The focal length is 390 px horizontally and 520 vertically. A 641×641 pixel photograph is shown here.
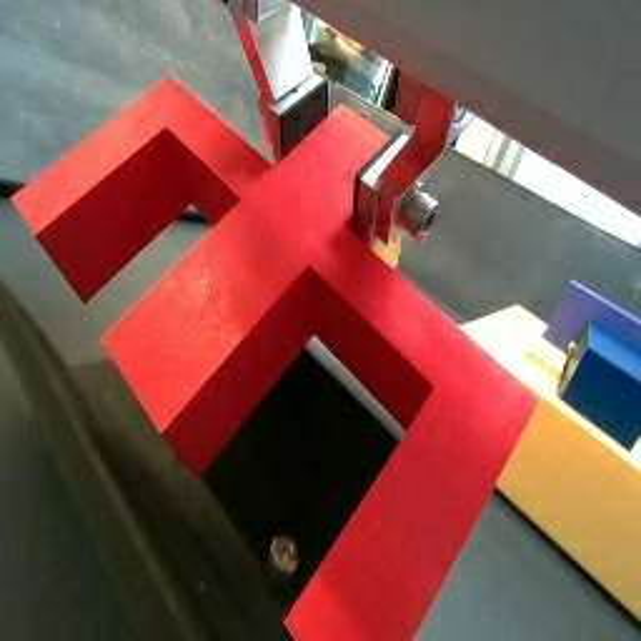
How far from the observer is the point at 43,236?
12.7 centimetres

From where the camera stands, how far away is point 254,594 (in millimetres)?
118

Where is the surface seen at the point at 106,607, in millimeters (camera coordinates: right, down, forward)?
(-56, 58, 105)

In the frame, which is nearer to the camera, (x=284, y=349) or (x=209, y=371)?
(x=209, y=371)

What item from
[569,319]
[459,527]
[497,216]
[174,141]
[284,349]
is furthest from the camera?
[497,216]

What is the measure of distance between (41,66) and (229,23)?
236 millimetres

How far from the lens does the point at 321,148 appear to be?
132 mm

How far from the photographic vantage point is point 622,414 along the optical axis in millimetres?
205

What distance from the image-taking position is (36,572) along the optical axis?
10.4 cm

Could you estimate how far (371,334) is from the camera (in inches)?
4.20

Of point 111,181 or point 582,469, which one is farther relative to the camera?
point 582,469

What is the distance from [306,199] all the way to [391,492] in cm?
7.1

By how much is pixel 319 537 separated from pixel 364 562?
68 mm

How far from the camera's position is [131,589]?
2.93 inches

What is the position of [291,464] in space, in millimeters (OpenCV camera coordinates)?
(-9, 43, 155)

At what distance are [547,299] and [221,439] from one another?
48.0cm

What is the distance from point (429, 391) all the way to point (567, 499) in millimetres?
166

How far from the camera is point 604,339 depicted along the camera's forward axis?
0.865 feet

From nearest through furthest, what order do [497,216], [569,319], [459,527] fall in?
[459,527] → [569,319] → [497,216]

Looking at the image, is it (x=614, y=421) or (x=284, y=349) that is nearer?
(x=284, y=349)

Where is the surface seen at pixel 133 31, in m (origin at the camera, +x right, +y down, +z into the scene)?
(-0.158, -0.190, 0.340)

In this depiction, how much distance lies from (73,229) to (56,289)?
0.264ft

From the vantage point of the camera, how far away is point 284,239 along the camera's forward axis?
116 mm
